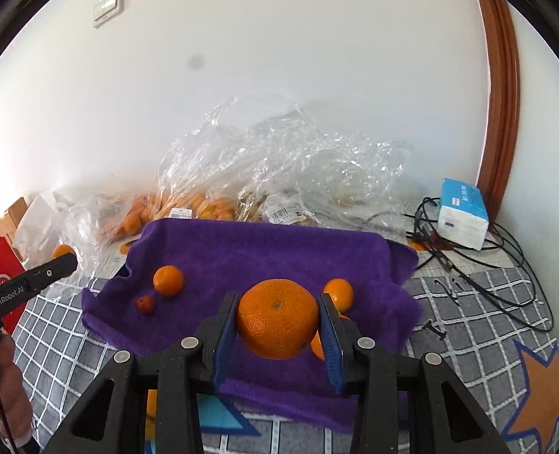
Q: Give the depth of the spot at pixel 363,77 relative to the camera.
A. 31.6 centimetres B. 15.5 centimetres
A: A. 31.6 centimetres
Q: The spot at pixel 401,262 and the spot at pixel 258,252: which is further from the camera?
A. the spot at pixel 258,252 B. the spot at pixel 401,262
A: A. the spot at pixel 258,252
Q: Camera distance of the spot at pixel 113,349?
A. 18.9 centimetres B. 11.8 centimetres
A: A. 18.9 centimetres
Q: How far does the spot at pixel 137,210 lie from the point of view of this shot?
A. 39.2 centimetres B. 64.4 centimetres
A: A. 39.2 centimetres
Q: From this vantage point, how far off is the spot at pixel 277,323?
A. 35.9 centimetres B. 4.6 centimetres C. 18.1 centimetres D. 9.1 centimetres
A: D. 9.1 centimetres
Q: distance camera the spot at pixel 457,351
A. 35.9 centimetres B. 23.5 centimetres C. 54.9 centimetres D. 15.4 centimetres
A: D. 15.4 centimetres
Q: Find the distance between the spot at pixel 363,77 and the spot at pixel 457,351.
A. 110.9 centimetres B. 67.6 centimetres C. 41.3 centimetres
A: C. 41.3 centimetres
